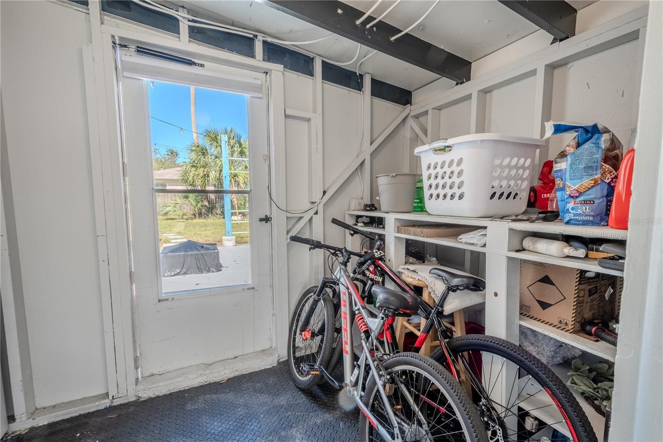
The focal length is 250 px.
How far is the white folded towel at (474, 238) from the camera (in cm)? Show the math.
Edges: (457, 238), (486, 238)
Real span ≈ 13.9 cm
Span in pixels = 486 − 457 = 29 px
Distance = focal length × real span / span in pixels = 250 × 13.9 / 29 = 119.8 cm
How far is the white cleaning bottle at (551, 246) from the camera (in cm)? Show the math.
Edges: (522, 244), (587, 252)
Real span ≈ 23.4 cm
Span in pixels = √((587 − 522)² + (252 − 244)²) = 65 px
Distance = focal length × real span / span in pixels = 250 × 23.4 / 65 = 90.0 cm
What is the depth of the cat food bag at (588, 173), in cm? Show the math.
Edges: (583, 124), (583, 225)
Real span ≈ 35.3 cm
Span in pixels = 225 − 124 = 101 px
Distance = focal length × real span / span in pixels = 250 × 35.3 / 101 = 87.4 cm
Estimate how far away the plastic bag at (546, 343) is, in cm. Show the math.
Edges: (519, 328), (581, 354)
Real span ≈ 30.2 cm
Span in pixels = √((581 − 519)² + (354 − 328)²) = 67 px
Distance = focal length × real span / span in pixels = 250 × 30.2 / 67 = 112.7 cm
